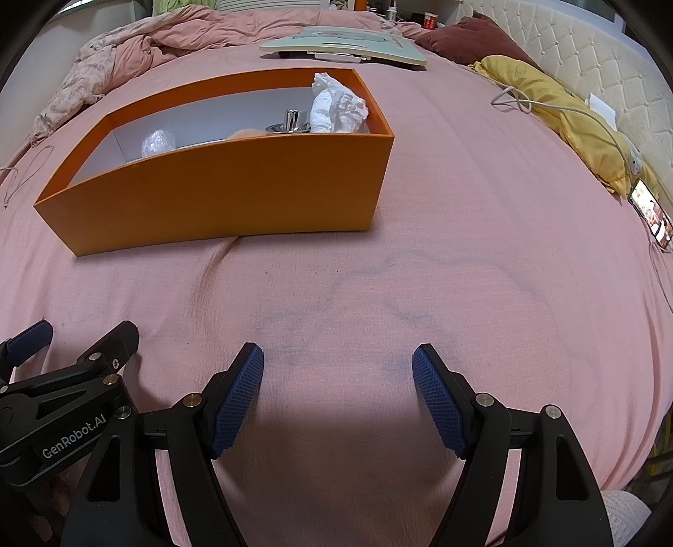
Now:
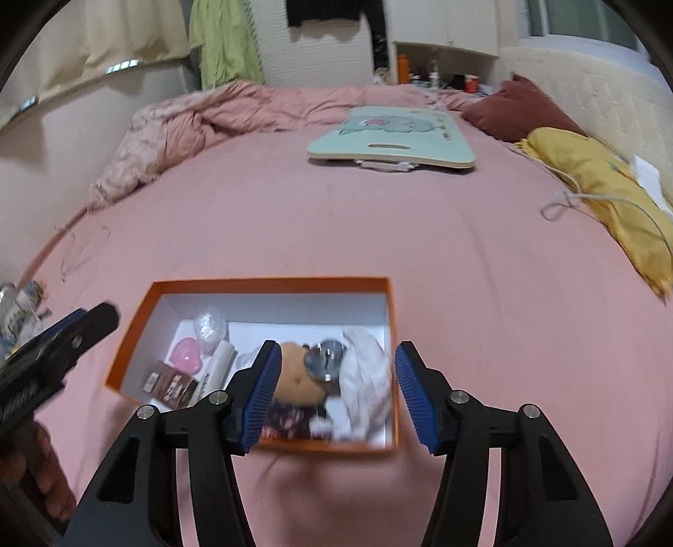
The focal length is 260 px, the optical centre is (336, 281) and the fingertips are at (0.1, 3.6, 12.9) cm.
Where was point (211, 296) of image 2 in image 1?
[161, 114]
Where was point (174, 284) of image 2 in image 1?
[124, 111]
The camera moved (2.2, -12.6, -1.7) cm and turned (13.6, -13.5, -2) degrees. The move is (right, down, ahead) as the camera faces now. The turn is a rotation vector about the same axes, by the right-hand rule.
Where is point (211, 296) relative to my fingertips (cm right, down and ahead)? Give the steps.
In image 1: (161, 114)
Lens distortion: too large to triangulate
Estimated depth ≈ 24.0 cm
Right of the camera ≈ -12.5 cm
Down from the camera ≈ 1.5 cm
From the fingertips = (right, down, depth) − fingertips = (-12.5, 1.5, 24.0) − (0.1, 3.6, 12.9) = (-12.6, -2.1, 11.1) cm
Between the fingers? no
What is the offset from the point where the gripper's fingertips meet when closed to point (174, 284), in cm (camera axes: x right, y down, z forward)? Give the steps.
In image 1: (124, 111)
Lens distortion: too large to triangulate
Estimated depth ≈ 23.1 cm
Right of the camera ≈ -16.8 cm
Down from the camera ≈ 0.3 cm
From the fingertips = (right, down, depth) − fingertips = (-16.8, 0.3, 23.1) − (0.1, 3.6, 12.9) = (-16.9, -3.3, 10.2) cm
Between the fingers? no
